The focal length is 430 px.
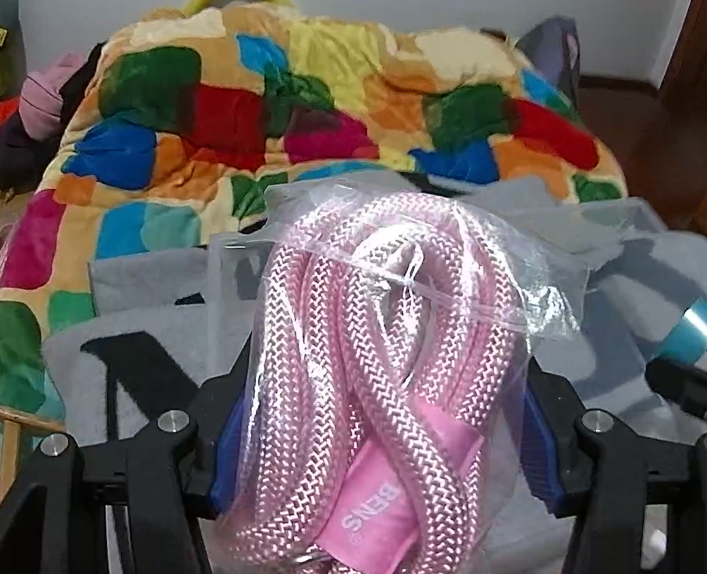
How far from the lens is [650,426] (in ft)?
0.68

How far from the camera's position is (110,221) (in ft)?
1.47

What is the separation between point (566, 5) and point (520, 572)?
6.714 ft

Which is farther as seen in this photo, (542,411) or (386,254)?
(386,254)

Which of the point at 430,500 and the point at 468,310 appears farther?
the point at 468,310

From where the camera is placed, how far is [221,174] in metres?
0.57

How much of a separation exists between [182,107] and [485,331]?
56.8 centimetres

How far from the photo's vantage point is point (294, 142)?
0.62m

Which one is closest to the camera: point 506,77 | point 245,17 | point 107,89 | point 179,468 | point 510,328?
point 179,468

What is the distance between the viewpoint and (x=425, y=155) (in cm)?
64.5

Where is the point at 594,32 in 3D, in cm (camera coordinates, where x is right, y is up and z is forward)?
(114.2, 118.3, 155.1)

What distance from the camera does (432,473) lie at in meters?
0.09

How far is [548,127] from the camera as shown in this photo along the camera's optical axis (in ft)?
1.95

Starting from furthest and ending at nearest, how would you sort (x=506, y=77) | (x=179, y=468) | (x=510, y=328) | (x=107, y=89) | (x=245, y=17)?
(x=506, y=77) > (x=245, y=17) > (x=107, y=89) > (x=510, y=328) > (x=179, y=468)

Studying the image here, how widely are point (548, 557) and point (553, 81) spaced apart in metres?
1.71

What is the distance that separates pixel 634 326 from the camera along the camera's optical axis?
0.25 m

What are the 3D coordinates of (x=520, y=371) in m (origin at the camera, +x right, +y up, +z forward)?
(0.042, -0.022, 0.103)

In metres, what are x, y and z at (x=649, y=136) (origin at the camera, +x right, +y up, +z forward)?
(1.393, 0.668, 1.595)

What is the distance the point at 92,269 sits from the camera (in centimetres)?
39.2

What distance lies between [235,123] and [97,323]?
423 mm

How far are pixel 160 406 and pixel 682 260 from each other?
0.40m

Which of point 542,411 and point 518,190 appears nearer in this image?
point 542,411

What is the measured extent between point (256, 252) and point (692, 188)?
6.314 feet
